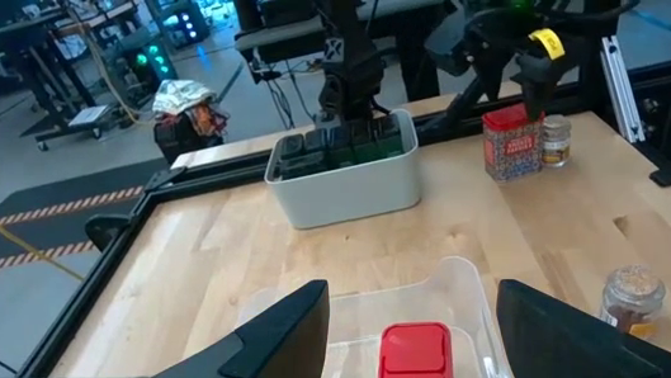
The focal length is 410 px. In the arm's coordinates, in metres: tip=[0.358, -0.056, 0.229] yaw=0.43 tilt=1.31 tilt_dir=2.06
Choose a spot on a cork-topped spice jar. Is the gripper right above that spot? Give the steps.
Cork-topped spice jar: pixel (631, 298)
Where the gripper would land: below the picture
Gap right in the picture ≈ 0.153 m
Gap up in the picture ≈ 0.146 m
Picture right, in the arm's axes = (cos(yaw), sin(yaw)) = (cos(0.43), sin(0.43)) = (0.909, 0.417)
Picture up, in the arm's axes = (-sin(yaw), cos(yaw)) = (-0.417, 0.909)
Move = gap right × picture right + gap up × picture up = 0.153 × (0.909, 0.417) + 0.146 × (-0.417, 0.909) = (0.078, 0.197) m
Target = tip + move = (0.358, -0.056) + (0.078, 0.197) = (0.436, 0.141) m
Length of the move = √(0.078² + 0.197²) = 0.212 m
Lined up (within 0.02 m)? 0.212 ≥ 0.02, so no
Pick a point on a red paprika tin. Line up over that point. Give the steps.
Red paprika tin: pixel (416, 372)
Where the gripper would land: below the picture
Gap right in the picture ≈ -0.012 m
Gap up in the picture ≈ 0.082 m
Picture right, in the arm's axes = (cos(yaw), sin(yaw)) = (cos(0.43), sin(0.43)) = (0.909, 0.417)
Picture up, in the arm's axes = (-sin(yaw), cos(yaw)) = (-0.417, 0.909)
Move = gap right × picture right + gap up × picture up = -0.012 × (0.909, 0.417) + 0.082 × (-0.417, 0.909) = (-0.045, 0.070) m
Target = tip + move = (0.358, -0.056) + (-0.045, 0.070) = (0.313, 0.014) m
Length of the move = √((-0.045)² + 0.070²) = 0.083 m
Already lined up (within 0.02 m)? 0.083 ≥ 0.02, so no
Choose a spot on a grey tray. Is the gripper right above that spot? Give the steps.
Grey tray: pixel (348, 184)
Where the gripper would land: below the picture
Gap right in the picture ≈ -0.073 m
Gap up in the picture ≈ 0.366 m
Picture right, in the arm's axes = (cos(yaw), sin(yaw)) = (cos(0.43), sin(0.43)) = (0.909, 0.417)
Picture up, in the arm's axes = (-sin(yaw), cos(yaw)) = (-0.417, 0.909)
Move = gap right × picture right + gap up × picture up = -0.073 × (0.909, 0.417) + 0.366 × (-0.417, 0.909) = (-0.219, 0.302) m
Target = tip + move = (0.358, -0.056) + (-0.219, 0.302) = (0.139, 0.246) m
Length of the move = √((-0.219)² + 0.302²) = 0.373 m
Lined up (within 0.02 m)? 0.373 ≥ 0.02, so no
